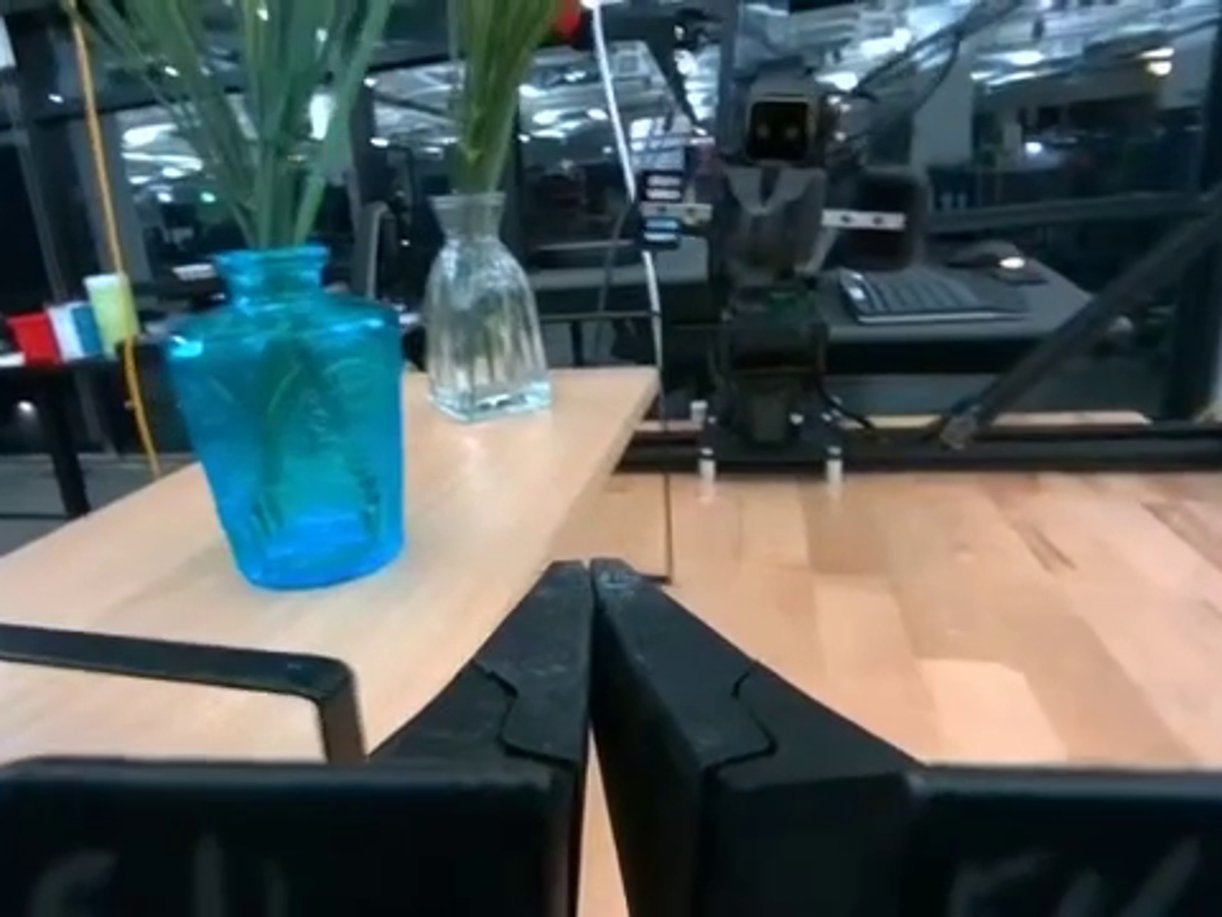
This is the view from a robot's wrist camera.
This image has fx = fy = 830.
- Before I do anything, I need to know how wide the blue vase located at (x=283, y=360) is.
A: 6.3cm B: 3.2cm
- A
- How long is the blue vase located at (x=283, y=360) at its longest point?
A: 17.3cm B: 10.0cm
- B
- Can you tell how far the blue vase located at (x=283, y=360) is from the camera?
A: 22.8cm B: 11.8cm
- A
